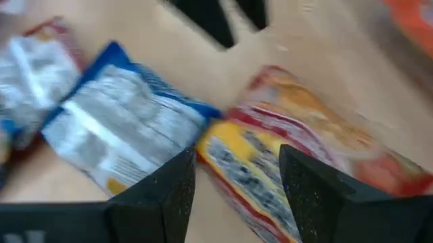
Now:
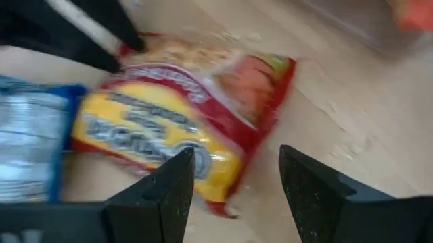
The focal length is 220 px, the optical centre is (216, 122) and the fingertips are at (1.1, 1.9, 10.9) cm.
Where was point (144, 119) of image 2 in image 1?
[269, 170]
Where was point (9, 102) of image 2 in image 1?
[160, 104]
